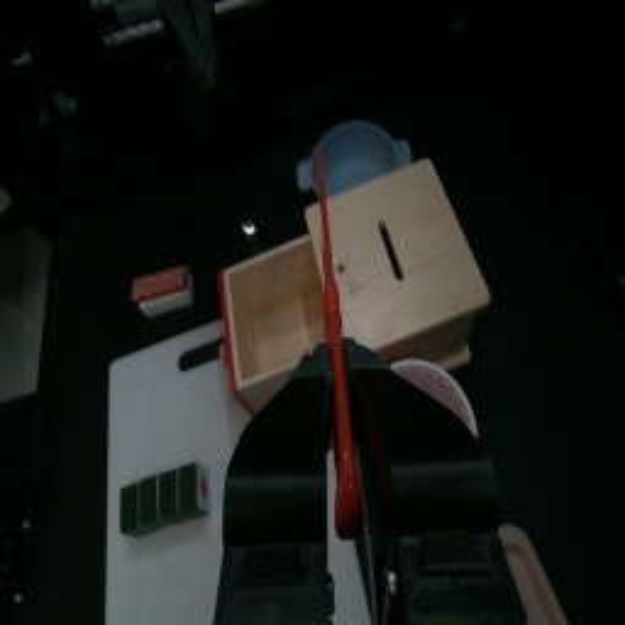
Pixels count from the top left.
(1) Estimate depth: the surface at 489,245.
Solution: approx. 54.1 centimetres
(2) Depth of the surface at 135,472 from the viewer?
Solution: approx. 46.4 centimetres
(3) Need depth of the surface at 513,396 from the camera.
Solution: approx. 44.5 centimetres
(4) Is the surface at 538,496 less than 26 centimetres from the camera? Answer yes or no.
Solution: no
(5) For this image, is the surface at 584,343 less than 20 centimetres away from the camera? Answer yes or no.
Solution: no
